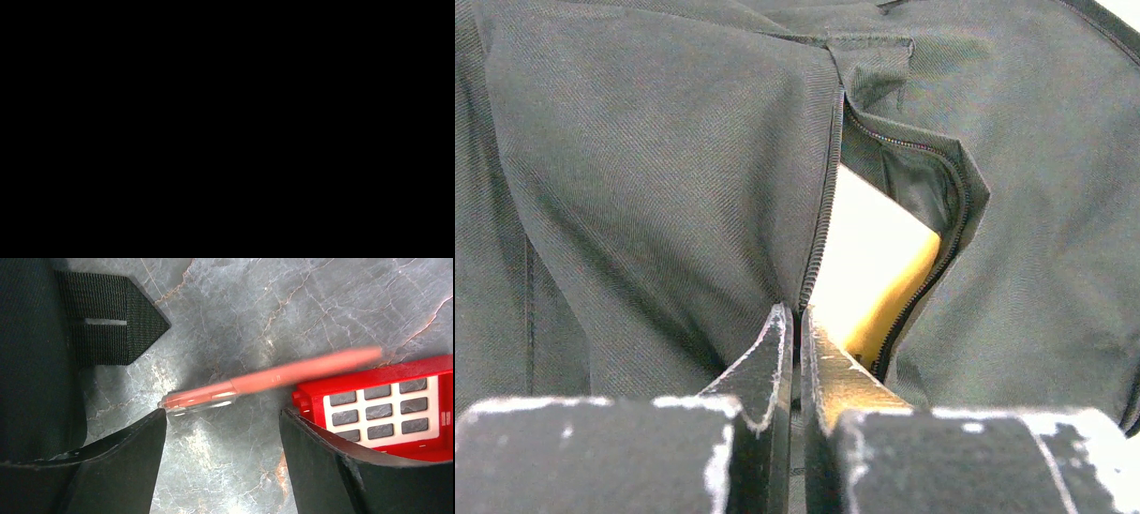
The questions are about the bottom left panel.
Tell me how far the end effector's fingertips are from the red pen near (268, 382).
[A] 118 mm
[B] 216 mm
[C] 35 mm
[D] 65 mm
[C]
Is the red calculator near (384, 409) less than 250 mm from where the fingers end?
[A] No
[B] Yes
[B]
